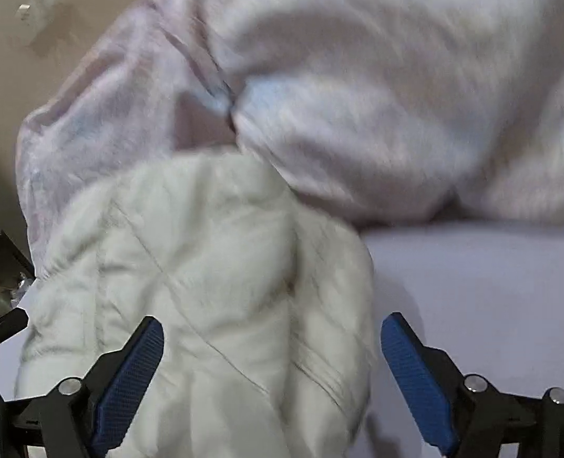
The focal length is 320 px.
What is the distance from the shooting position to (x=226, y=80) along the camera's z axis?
0.335m

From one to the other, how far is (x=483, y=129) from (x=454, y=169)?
44 mm

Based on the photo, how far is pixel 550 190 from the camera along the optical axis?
20.9cm

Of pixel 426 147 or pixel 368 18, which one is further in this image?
pixel 426 147

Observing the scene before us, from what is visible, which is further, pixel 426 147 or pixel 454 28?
pixel 426 147

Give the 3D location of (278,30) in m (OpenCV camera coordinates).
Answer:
(-0.002, -0.188, 0.265)

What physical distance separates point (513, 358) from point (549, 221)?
13.6 centimetres

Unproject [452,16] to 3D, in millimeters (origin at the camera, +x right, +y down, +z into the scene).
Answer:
(129, -159, 180)

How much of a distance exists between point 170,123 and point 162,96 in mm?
35

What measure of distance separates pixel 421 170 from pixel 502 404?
230 millimetres

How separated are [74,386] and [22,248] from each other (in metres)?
1.258

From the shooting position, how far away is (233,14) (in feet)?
0.924

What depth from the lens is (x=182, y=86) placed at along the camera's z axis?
333 millimetres

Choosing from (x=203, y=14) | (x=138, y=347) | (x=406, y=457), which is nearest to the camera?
(x=138, y=347)

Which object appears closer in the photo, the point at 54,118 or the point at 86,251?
the point at 86,251

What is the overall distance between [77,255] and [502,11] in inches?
15.77

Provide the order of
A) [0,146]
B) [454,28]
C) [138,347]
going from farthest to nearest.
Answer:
[0,146], [454,28], [138,347]

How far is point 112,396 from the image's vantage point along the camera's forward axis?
0.068 metres

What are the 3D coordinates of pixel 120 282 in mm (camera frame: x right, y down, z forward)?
(-112, 37, 203)

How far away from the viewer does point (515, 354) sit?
17.8 cm

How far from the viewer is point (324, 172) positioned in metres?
0.296

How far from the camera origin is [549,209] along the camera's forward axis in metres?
0.216

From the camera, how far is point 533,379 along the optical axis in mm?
159
